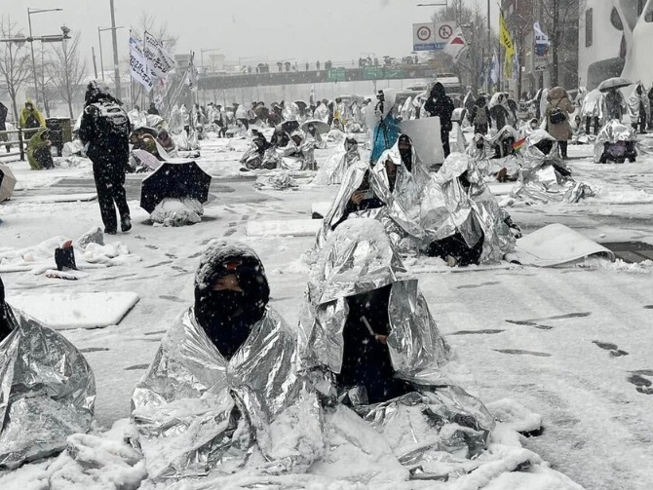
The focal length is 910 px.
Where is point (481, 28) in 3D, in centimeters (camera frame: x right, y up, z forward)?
(1162, 1617, 6910)

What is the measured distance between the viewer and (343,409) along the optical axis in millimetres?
3730

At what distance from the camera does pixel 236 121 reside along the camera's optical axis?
42.9m

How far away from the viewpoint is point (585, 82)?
184 ft

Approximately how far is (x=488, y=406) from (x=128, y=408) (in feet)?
5.59

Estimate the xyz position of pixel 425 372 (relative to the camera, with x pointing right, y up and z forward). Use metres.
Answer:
(0.43, -0.55, 3.93)

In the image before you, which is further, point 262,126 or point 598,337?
point 262,126

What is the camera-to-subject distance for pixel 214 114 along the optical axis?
43.2 meters

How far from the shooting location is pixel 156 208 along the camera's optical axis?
11117 millimetres

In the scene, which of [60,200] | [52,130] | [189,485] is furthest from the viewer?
[52,130]

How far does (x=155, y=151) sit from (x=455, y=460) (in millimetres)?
12006

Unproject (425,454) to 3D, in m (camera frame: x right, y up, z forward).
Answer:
(0.38, -0.81, 3.48)

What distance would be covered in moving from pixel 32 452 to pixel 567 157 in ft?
59.0

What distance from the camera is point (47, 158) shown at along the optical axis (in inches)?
805

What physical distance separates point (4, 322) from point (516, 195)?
934cm

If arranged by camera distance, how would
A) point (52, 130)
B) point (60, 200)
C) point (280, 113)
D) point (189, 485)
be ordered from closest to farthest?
point (189, 485) < point (60, 200) < point (52, 130) < point (280, 113)

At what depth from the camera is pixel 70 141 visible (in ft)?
80.7

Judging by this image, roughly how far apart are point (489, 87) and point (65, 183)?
39685mm

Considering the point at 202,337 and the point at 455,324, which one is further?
the point at 455,324

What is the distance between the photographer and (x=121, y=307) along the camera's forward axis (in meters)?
6.45

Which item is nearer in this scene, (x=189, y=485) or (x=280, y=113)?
(x=189, y=485)

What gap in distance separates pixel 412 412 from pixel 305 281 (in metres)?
3.74

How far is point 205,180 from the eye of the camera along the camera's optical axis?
11362mm
